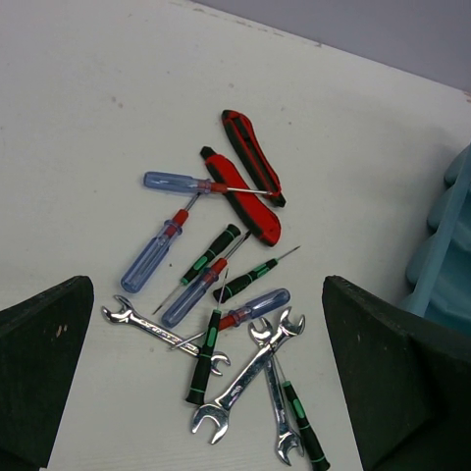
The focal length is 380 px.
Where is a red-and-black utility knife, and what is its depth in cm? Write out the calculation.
Pixel: (239, 130)
Edges: (229, 110), (276, 205)
Apparent size = sqrt((276 - 229)**2 + (205 - 110)**2) = 106 px
True size ~ 15.1 cm
Depth = focal length * true size / apparent size = 380 * 15.1 / 106 = 54.1 cm
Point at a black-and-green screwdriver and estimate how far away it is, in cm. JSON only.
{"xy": [241, 282], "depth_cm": 45.0}
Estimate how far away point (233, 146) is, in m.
0.533
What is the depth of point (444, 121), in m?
0.758
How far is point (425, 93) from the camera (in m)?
0.771
